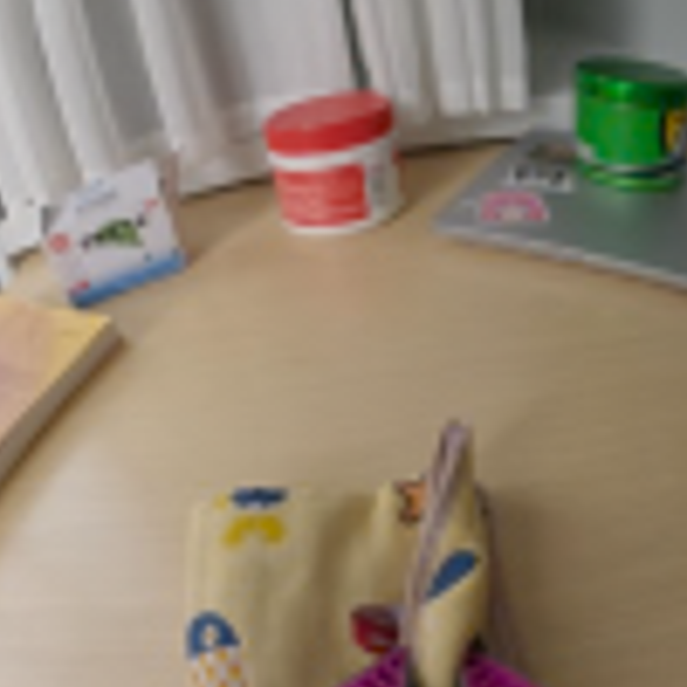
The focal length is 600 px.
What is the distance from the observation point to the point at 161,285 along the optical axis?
1.456 feet

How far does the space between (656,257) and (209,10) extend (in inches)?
15.75

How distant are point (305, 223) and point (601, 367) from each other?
245mm

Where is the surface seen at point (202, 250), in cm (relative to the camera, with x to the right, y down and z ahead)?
(-11.4, -7.6, 47.4)

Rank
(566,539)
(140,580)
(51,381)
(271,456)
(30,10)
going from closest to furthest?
(566,539) → (140,580) → (271,456) → (51,381) → (30,10)

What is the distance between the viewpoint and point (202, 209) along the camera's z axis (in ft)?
1.788

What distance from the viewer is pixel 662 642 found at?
0.169m

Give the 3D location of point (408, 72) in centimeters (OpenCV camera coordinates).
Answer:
(4.6, -22.1, 45.0)

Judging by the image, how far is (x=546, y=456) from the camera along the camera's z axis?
248 millimetres

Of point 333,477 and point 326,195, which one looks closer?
point 333,477

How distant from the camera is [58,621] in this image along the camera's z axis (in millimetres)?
227

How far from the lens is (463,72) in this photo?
45.4 centimetres

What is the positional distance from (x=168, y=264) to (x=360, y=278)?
15.6cm

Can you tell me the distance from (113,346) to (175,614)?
21.3 centimetres

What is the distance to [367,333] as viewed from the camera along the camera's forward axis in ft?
1.119

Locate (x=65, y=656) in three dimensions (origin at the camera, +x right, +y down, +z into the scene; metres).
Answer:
(-0.125, 0.127, 0.213)

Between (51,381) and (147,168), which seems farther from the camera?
(147,168)

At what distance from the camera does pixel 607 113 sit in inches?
14.92

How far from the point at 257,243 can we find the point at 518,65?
261 mm

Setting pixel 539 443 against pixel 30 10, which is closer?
pixel 539 443

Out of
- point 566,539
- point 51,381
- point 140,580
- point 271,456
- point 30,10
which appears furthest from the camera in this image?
point 30,10

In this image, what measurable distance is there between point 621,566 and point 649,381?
108mm

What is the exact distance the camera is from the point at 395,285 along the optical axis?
14.83 inches
